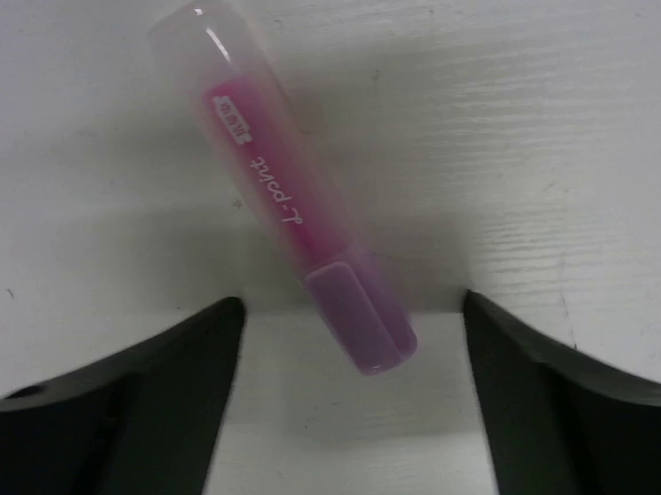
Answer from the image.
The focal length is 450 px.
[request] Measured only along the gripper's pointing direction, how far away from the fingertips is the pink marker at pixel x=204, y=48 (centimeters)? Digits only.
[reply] 3.3
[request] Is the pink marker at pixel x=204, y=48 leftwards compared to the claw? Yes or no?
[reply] yes
